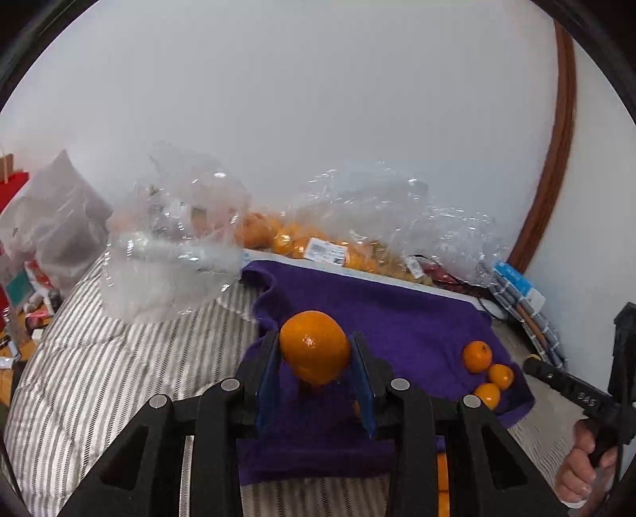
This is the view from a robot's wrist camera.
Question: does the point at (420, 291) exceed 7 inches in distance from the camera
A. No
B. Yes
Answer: B

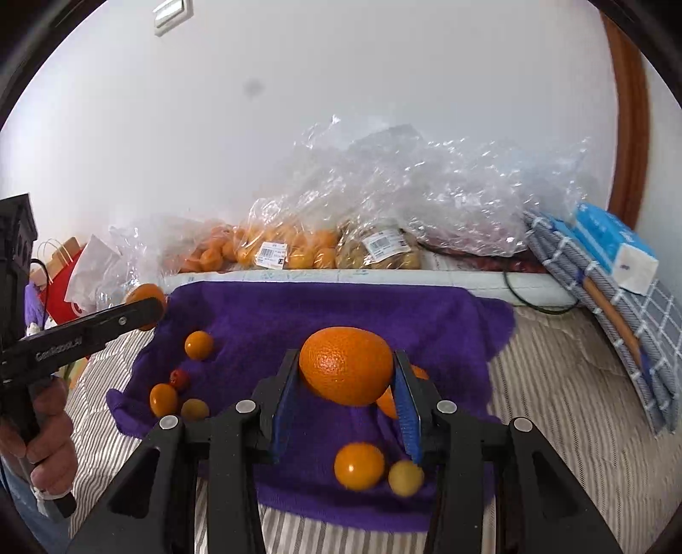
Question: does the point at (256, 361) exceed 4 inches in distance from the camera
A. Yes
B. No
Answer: A

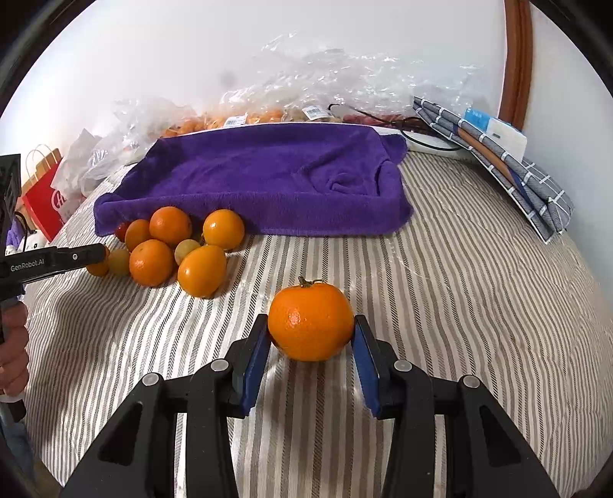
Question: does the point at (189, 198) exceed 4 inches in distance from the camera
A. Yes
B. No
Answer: A

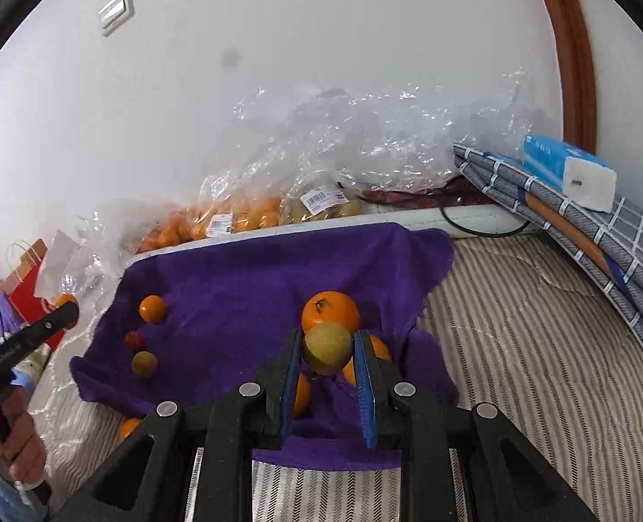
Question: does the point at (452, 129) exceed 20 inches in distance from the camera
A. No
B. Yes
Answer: A

